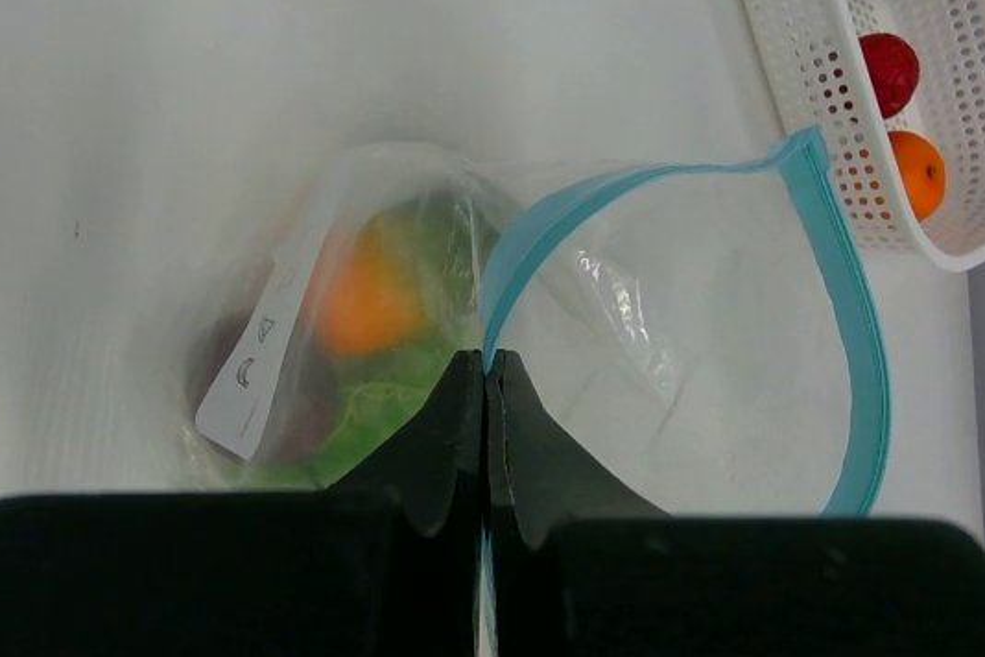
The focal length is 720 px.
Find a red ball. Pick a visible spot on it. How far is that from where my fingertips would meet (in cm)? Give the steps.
Where the fingertips would meet: pixel (486, 371), depth ≈ 14.9 cm
Red ball: pixel (891, 63), depth ≈ 52.8 cm
Forward = object depth − fingertip depth = 52.8 − 14.9 = 37.9 cm
Right of the fingertips ≈ 30.2 cm
Down from the fingertips ≈ -17.8 cm
Straight-line distance = √(forward² + right² + down²) = √(37.9² + 30.2² + (-17.8)²) = 51.6 cm
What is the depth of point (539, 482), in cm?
8.1
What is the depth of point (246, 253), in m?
0.34
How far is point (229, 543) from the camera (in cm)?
3.3
